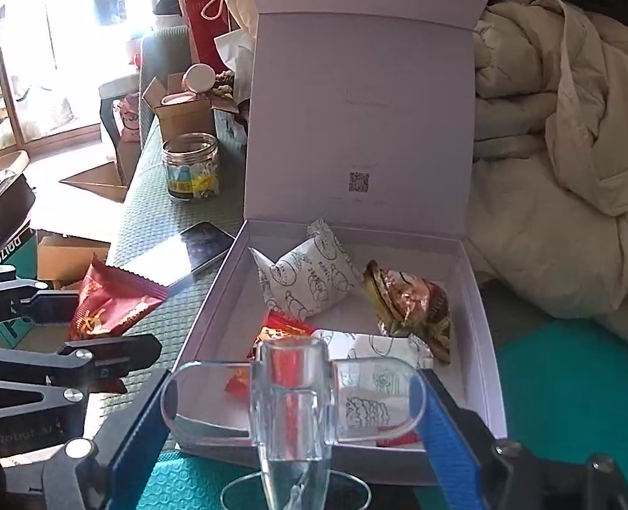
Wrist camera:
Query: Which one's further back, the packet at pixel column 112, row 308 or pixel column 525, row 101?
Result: pixel column 525, row 101
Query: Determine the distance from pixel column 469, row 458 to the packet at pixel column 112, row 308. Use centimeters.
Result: around 16.1 cm
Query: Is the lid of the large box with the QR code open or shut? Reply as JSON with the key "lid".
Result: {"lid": "open"}
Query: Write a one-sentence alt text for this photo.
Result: A gripper's view of a pale box holding several wrapped snacks, with a red packet, a phone and a glass jar off to the left.
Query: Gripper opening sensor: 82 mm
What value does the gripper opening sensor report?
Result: 82 mm
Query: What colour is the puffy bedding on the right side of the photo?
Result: Beige
